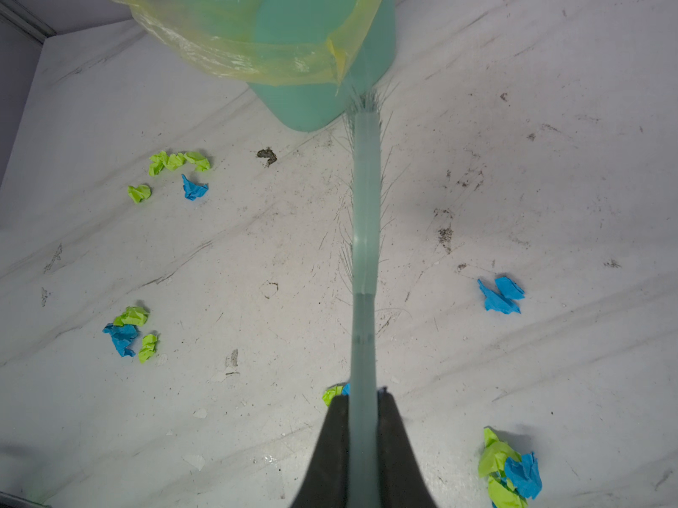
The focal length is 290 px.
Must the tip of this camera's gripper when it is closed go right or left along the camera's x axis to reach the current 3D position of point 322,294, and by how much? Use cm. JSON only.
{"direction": "left", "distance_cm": 2.4}

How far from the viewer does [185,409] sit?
35.9cm

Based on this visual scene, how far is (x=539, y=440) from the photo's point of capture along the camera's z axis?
25.0 cm

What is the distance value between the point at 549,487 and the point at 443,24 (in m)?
0.485

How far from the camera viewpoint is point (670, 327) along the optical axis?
0.235m

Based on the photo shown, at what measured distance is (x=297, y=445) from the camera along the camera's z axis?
0.313 metres

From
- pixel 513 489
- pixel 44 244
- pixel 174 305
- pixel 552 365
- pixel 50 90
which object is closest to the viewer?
pixel 513 489

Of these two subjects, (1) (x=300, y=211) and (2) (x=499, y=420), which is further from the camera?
(1) (x=300, y=211)

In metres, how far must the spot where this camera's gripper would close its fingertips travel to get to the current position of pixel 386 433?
0.023

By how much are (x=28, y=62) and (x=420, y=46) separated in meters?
0.743

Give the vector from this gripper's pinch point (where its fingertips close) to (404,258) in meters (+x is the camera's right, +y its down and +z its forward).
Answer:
(0.068, -0.043, 0.220)

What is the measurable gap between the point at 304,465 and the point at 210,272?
0.785ft

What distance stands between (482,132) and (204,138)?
0.382 meters

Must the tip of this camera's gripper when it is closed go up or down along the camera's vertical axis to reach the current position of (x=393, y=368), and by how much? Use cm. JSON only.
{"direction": "down", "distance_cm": 6.4}

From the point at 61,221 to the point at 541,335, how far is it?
26.85 inches

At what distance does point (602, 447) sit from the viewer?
0.235m

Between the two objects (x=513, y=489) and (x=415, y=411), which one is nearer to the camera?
(x=513, y=489)

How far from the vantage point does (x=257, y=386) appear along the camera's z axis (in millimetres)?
338

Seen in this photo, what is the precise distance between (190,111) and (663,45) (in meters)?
0.598

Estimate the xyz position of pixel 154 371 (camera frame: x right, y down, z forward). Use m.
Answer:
(-0.231, 0.137, 0.382)

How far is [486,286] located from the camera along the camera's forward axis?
11.18 inches

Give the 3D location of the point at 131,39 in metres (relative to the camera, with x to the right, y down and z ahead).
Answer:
(-0.366, -0.357, 0.525)

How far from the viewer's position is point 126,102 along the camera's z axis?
496 millimetres

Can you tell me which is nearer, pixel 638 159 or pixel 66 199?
pixel 638 159

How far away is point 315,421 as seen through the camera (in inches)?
12.26

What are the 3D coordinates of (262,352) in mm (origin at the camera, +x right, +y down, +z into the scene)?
(-87, 106, 344)

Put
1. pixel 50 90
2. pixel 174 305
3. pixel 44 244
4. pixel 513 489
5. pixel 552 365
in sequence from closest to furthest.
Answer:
1. pixel 513 489
2. pixel 552 365
3. pixel 174 305
4. pixel 44 244
5. pixel 50 90
